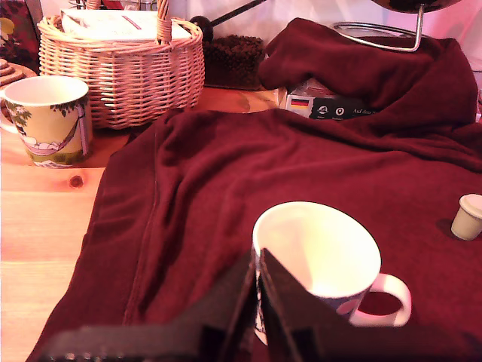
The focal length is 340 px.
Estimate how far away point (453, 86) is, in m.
0.46
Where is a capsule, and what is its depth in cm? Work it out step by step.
Pixel: (471, 216)
Opposite edges: (466, 194), (466, 240)
Size in pixels = 240 - 194 = 46 px
Real size ~ 4.1 cm
Distance = focal length * real size / size in pixels = 340 * 4.1 / 46 = 30.3 cm
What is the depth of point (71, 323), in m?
0.22
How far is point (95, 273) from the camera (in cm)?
25.8
